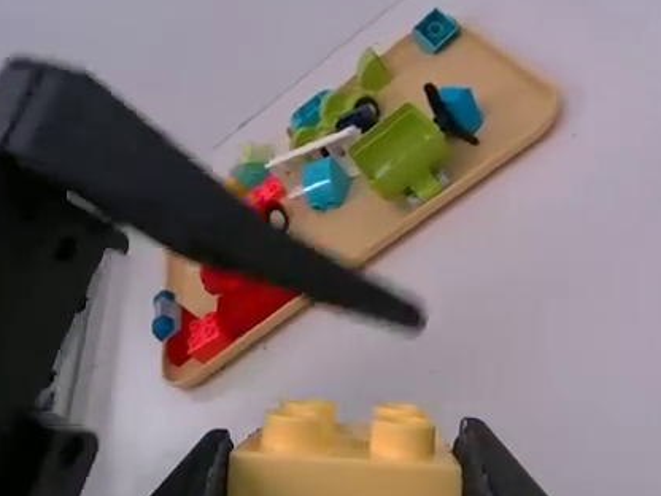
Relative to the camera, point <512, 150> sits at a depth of 43.1 cm.
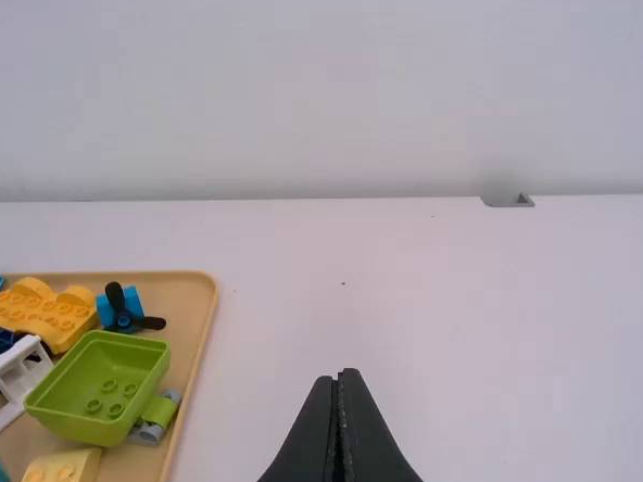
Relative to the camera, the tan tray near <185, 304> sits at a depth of 39.1 cm.
